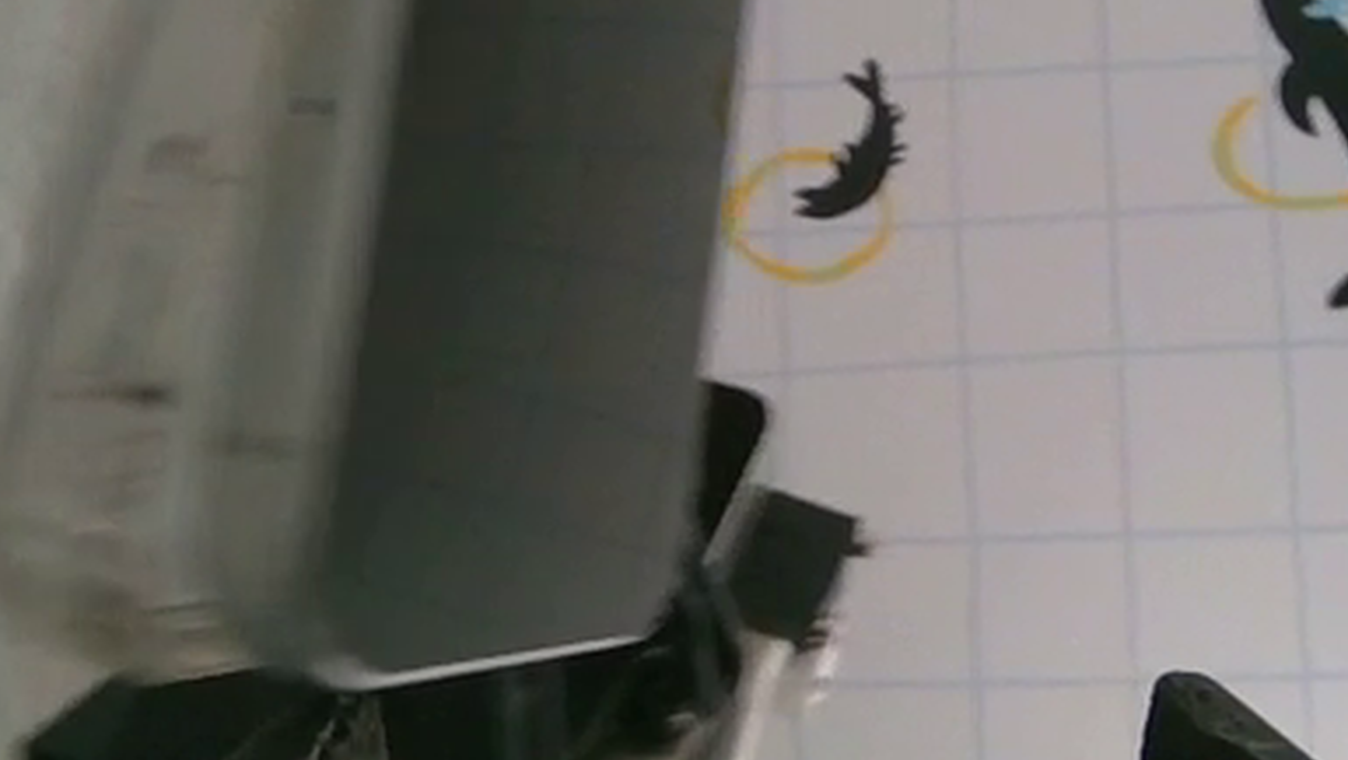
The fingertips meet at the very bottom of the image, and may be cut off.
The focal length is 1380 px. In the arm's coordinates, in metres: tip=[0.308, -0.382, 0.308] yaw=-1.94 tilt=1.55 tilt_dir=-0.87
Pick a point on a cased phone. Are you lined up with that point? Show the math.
Cased phone: at (523, 134)
Going straight down, the gripper lands: left of the picture
Gap right in the picture ≈ -0.003 m
Gap up in the picture ≈ 0.055 m
Picture right, in the arm's axes = (cos(yaw), sin(yaw)) = (cos(-1.94), sin(-1.94)) = (-0.361, -0.933)
Picture up, in the arm's axes = (-sin(yaw), cos(yaw)) = (0.933, -0.361)
Move = gap right · picture right + gap up · picture up = -0.003 · (-0.361, -0.933) + 0.055 · (0.933, -0.361) = (0.052, -0.017) m
New position = tip + move = (0.308, -0.382) + (0.052, -0.017) = (0.360, -0.399) m
Length of the move = √(0.052² + (-0.017)²) = 0.055 m
Lined up (within 0.02 m)? 0.055 ≥ 0.02, so no
